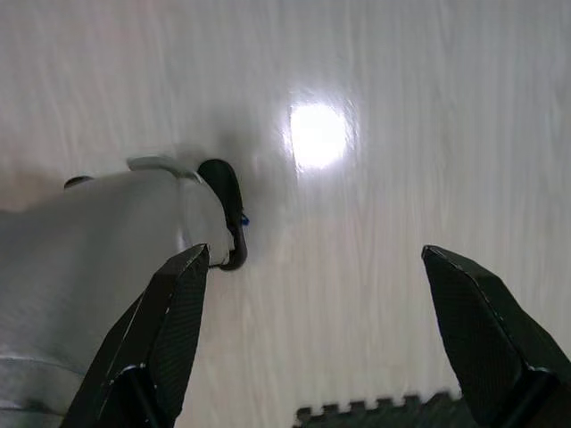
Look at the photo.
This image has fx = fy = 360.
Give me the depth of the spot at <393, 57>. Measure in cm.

approx. 58 cm

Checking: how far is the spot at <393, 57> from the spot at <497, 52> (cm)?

approx. 17 cm

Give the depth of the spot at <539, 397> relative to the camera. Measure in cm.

approx. 7 cm

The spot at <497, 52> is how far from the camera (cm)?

approx. 58 cm

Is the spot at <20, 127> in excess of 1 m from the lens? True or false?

false

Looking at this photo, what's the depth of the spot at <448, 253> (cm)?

approx. 10 cm

